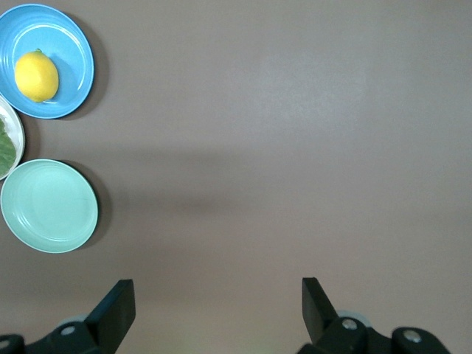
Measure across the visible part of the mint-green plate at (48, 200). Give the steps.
Physical size ≈ 19.6 cm
Edge pixels: (49, 160), (49, 252)
Size in pixels = 252 - 160 = 92 px
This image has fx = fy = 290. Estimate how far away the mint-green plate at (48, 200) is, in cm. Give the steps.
Depth = focal length × physical size / size in pixels = 290 × 19.6 / 92 = 61.8 cm
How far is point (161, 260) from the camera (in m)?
0.616
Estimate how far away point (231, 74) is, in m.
0.535
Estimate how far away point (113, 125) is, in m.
0.562
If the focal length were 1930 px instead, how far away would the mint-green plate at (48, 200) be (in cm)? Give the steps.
Depth = focal length × physical size / size in pixels = 1930 × 19.6 / 92 = 411.2 cm
